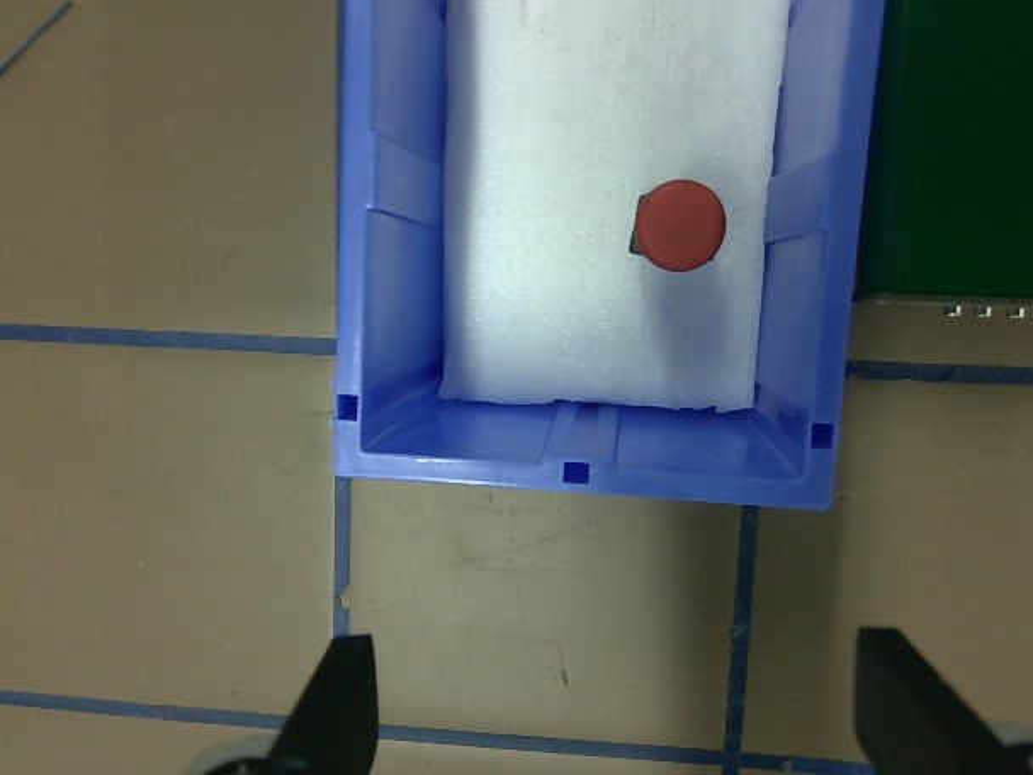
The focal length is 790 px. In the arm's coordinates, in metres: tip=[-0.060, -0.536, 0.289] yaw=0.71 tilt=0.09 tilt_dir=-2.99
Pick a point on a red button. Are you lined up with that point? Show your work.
Red button: pixel (682, 221)
Going straight down, the gripper lands at: (611, 486)
Gap right in the image ≈ 0.031 m
Gap up in the image ≈ 0.107 m
Image right, in the arm's axes = (cos(yaw), sin(yaw)) = (cos(0.71), sin(0.71)) = (0.758, 0.652)
Image up, in the arm's axes = (-sin(yaw), cos(yaw)) = (-0.652, 0.758)
Move = gap right × image right + gap up × image up = 0.031 × (0.758, 0.652) + 0.107 × (-0.652, 0.758) = (-0.046, 0.101) m
Goal = tip + move = (-0.060, -0.536) + (-0.046, 0.101) = (-0.106, -0.435) m
Length of the move = √((-0.046)² + 0.101²) = 0.111 m
Lined up (within 0.02 m)? 0.111 ≥ 0.02, so no
